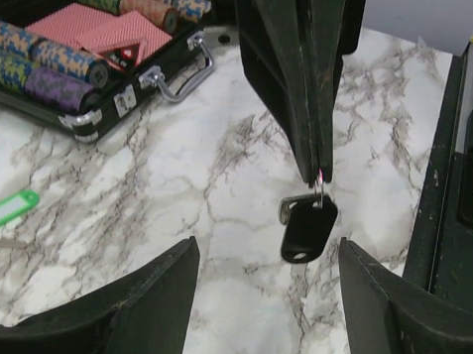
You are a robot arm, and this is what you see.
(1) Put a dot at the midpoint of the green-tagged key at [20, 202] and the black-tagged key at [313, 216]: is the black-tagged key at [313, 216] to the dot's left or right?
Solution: right
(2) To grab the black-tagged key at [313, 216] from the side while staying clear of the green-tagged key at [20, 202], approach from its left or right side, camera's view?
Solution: right
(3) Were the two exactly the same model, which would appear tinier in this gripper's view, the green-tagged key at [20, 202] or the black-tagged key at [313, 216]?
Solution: the green-tagged key
